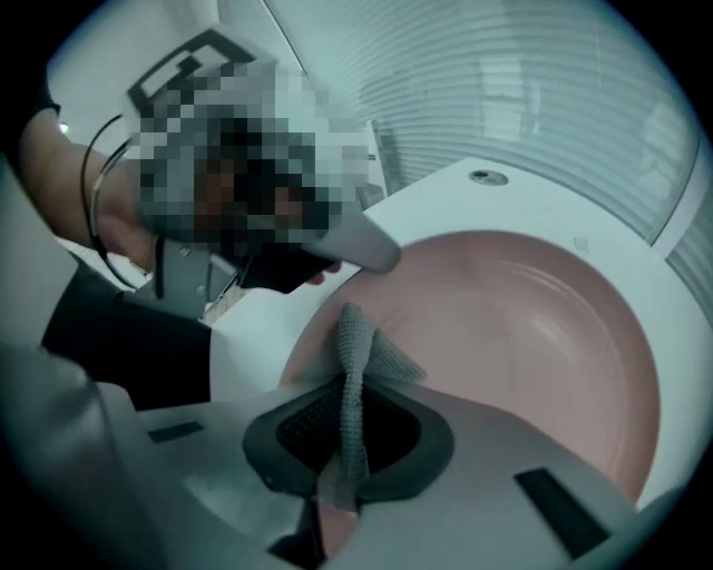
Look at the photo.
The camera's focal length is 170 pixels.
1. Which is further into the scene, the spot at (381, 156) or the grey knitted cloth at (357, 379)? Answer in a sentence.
Comparing how far the spot at (381, 156) and the grey knitted cloth at (357, 379) are from the camera, the farther is the spot at (381, 156).
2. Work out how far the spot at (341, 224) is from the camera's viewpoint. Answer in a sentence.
The distance from the camera to the spot at (341, 224) is 78 millimetres.
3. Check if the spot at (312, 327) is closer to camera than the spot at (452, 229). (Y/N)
Y.
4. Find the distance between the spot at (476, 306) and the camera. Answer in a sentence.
The spot at (476, 306) appears at a camera distance of 124 millimetres.
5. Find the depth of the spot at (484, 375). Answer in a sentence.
The spot at (484, 375) appears at a camera distance of 89 millimetres.
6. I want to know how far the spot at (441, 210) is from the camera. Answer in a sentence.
In this image, the depth of the spot at (441, 210) is roughly 194 millimetres.
